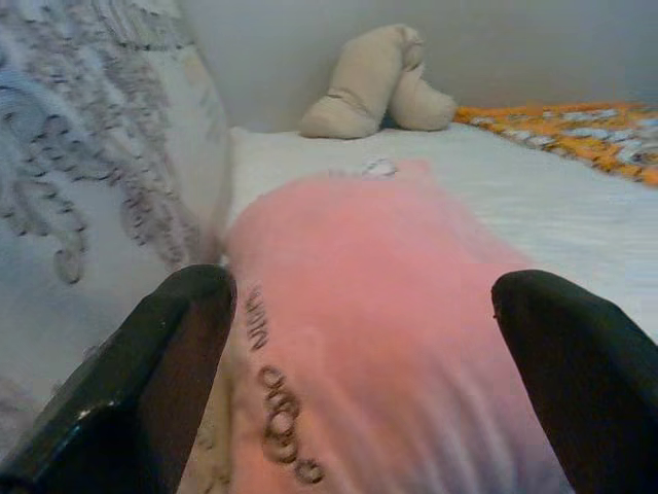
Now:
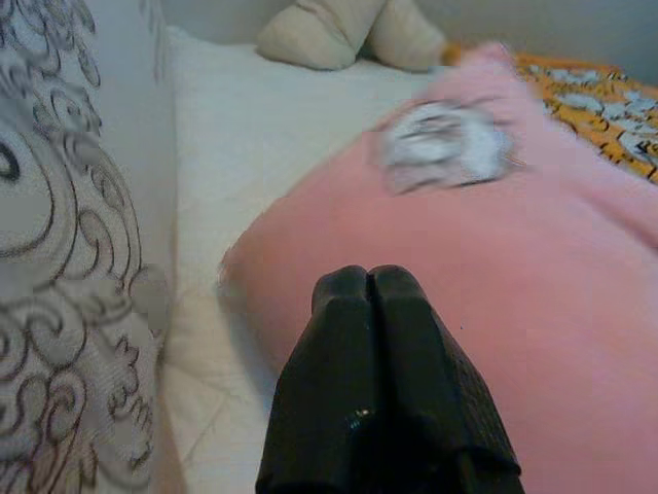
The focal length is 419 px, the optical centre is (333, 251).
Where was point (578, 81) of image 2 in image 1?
[590, 119]
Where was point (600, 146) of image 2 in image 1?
[593, 159]
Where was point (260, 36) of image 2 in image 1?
[301, 122]
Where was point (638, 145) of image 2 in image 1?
[636, 155]
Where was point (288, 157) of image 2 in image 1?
hidden
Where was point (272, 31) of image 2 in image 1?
[310, 116]
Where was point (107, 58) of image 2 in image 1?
[174, 112]
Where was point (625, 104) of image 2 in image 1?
[636, 129]
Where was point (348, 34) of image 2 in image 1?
[369, 109]
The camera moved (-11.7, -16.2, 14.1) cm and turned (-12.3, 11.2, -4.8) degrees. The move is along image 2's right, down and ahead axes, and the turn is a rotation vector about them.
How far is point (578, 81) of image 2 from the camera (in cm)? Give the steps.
In image 1: (590, 119)
Lens distortion: small
Corrected for the turn = (590, 119) rotated by (12.3, -11.2, 4.8) degrees = (518, 50)
Parallax in x = 518 - 578 = -60 px
Pixels from centre = 518 - 333 = 185 px
Depth = (focal length * move right - pixels from centre * move ahead) / parallax = (419 * (-11.7) - 185 * 14.1) / (-60) = (-4902.3 - 2608.5) / (-60) = -7510.8 / (-60) = 125.2 cm
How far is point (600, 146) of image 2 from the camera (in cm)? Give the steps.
In image 1: (593, 159)
Lens distortion: small
Corrected for the turn = (593, 159) rotated by (12.3, -11.2, 4.8) degrees = (513, 92)
Parallax in x = 513 - 600 = -87 px
Pixels from centre = 513 - 333 = 180 px
Depth = (focal length * move right - pixels from centre * move ahead) / parallax = (419 * (-11.7) - 180 * 14.1) / (-87) = (-4902.3 - 2538) / (-87) = -7440.3 / (-87) = 85.5 cm
